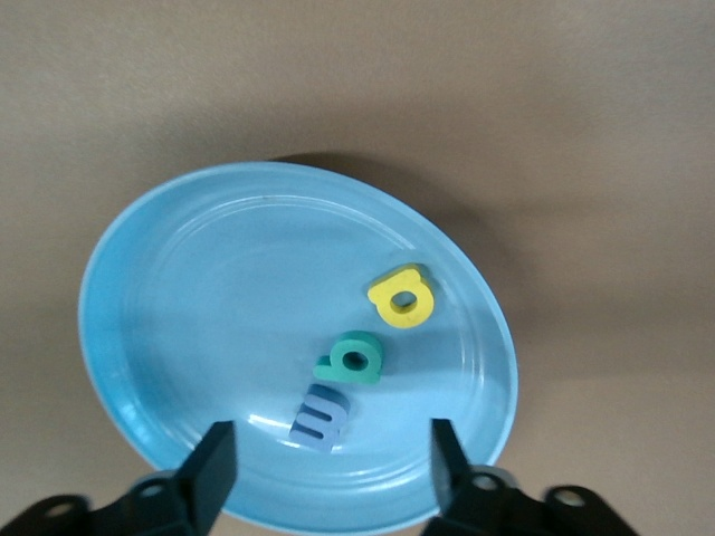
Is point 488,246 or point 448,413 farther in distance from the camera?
point 448,413

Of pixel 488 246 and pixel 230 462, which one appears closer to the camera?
pixel 230 462

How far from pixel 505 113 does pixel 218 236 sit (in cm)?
12.5

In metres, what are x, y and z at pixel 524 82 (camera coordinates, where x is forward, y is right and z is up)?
(0.151, 0.057, 0.067)

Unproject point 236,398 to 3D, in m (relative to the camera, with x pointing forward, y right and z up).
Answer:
(0.225, -0.065, -0.065)

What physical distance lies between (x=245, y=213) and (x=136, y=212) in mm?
41

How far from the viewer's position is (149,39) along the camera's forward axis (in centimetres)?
16.3

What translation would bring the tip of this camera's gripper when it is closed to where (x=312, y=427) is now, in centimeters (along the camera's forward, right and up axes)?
(5.5, -1.4, -1.6)

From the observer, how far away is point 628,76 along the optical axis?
0.146 m

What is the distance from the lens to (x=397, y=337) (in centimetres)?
19.7

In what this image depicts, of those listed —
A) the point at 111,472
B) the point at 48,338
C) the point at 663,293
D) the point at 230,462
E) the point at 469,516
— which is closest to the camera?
the point at 469,516

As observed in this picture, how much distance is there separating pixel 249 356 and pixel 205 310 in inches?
1.23

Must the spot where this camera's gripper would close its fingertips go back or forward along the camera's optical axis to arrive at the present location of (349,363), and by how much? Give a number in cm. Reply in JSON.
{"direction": "forward", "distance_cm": 3.7}

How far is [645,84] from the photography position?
14.6 cm

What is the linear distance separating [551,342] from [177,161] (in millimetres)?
180

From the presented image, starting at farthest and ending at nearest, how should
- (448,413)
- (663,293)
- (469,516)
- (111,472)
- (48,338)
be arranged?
(111,472), (48,338), (448,413), (663,293), (469,516)

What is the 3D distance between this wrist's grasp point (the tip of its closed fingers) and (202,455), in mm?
51

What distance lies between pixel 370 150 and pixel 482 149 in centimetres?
4.2

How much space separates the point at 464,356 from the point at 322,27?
144 mm

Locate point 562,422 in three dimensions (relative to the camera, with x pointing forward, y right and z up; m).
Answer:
(0.207, 0.097, -0.072)

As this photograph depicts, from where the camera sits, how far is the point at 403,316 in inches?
7.27

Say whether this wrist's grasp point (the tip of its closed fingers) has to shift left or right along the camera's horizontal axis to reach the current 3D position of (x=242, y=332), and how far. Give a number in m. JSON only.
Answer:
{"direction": "left", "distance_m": 0.046}

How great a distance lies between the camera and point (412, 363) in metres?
0.201

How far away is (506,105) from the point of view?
155 millimetres

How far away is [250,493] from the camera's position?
0.239 meters

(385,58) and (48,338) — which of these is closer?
(385,58)

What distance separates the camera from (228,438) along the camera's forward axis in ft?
0.482
